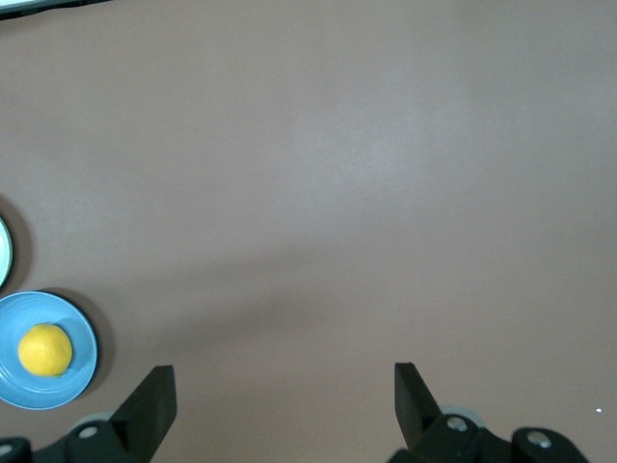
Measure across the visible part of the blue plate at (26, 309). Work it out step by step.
True size ~ 19.6 cm
Edge pixels: (48, 293), (48, 408)
Size in the image = 408 - 293 = 115 px
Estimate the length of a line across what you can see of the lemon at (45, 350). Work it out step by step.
True size ~ 8.0 cm
Edge pixels: (45, 324), (45, 375)
Size in the image = 375 - 324 = 51 px
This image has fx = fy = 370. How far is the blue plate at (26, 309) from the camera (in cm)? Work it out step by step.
Distance from the camera = focal length * true size / size in the image = 370 * 19.6 / 115 = 63.1 cm
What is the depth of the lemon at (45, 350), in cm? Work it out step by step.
Distance from the camera = focal length * true size / size in the image = 370 * 8.0 / 51 = 58.0 cm
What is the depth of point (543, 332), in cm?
61.7
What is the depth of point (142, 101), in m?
0.585
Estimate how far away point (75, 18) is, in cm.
57.3
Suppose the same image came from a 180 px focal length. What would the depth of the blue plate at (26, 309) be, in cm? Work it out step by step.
Distance from the camera = focal length * true size / size in the image = 180 * 19.6 / 115 = 30.7 cm
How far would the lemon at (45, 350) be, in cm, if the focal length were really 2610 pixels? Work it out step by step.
Distance from the camera = focal length * true size / size in the image = 2610 * 8.0 / 51 = 409.4 cm
